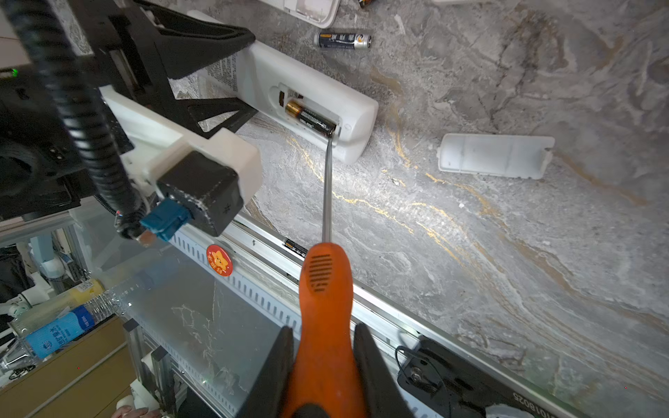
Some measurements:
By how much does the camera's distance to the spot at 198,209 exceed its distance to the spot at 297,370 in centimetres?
roughly 4.1 centimetres

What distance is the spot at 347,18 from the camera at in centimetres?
roughly 16.9 centimetres

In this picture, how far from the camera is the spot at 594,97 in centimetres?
roughly 12.7 centimetres

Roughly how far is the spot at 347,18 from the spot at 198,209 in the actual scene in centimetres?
roughly 16.1 centimetres

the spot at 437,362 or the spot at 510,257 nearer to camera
the spot at 510,257

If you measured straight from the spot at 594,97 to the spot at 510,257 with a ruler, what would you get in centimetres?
roughly 10.1 centimetres

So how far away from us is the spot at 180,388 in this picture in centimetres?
roughly 69.0 centimetres

